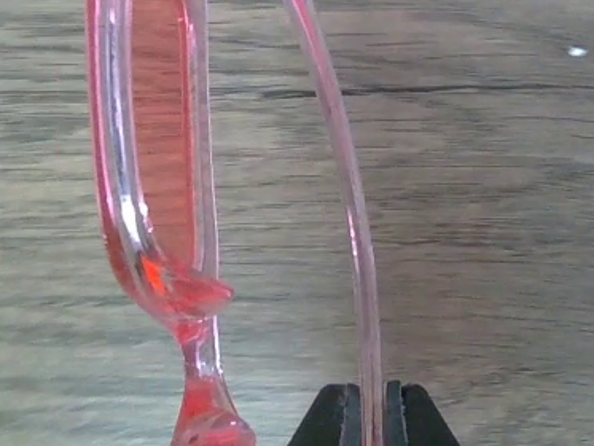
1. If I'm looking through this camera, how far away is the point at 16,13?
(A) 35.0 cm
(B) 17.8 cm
B
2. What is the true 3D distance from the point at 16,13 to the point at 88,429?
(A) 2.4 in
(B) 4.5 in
B
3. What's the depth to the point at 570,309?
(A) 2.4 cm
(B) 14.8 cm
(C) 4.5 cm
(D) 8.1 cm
B
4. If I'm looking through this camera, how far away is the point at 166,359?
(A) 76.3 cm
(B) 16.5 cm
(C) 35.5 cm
B
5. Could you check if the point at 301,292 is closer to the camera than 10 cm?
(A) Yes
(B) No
B
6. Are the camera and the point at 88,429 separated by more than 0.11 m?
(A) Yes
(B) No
A
